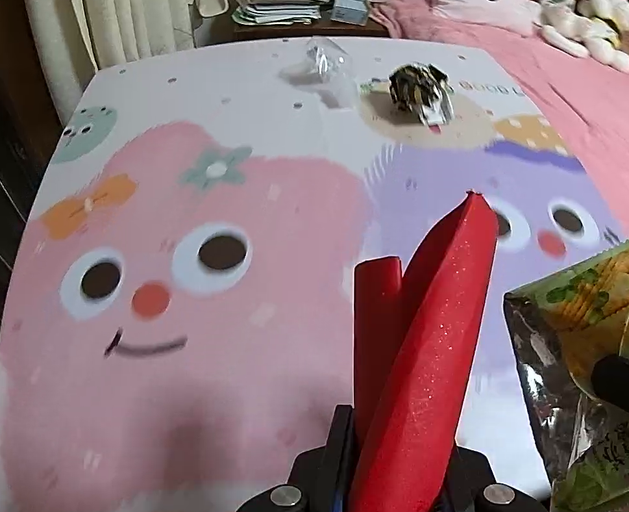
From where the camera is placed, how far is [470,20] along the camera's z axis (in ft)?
3.54

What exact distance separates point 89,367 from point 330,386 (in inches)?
7.03

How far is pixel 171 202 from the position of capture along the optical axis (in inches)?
13.65

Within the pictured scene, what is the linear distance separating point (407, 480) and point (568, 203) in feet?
1.36

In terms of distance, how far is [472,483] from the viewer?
68 mm

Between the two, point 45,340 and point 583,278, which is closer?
point 583,278

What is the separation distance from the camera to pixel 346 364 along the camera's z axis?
25.9 centimetres

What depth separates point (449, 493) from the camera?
0.07 metres

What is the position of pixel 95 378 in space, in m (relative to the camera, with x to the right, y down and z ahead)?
(-0.161, 0.079, 0.247)

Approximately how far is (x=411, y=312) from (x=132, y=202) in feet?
1.08

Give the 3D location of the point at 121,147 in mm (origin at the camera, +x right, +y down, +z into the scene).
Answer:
(-218, -127, 400)

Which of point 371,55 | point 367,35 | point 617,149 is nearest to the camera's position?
point 371,55

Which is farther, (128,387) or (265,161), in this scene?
(265,161)

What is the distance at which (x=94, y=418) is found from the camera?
0.23 metres

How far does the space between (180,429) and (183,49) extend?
3.171 feet

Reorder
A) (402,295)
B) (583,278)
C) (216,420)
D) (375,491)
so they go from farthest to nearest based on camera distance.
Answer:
1. (216,420)
2. (583,278)
3. (402,295)
4. (375,491)

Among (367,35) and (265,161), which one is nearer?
(265,161)

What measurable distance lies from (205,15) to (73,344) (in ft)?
3.41

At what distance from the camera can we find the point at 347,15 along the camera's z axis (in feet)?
3.55

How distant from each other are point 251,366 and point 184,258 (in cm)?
10.8

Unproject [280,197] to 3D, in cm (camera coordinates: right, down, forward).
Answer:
(-3.0, -5.2, 35.0)

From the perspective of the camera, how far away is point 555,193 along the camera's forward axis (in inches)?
15.00

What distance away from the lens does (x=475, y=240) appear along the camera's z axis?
0.09 metres
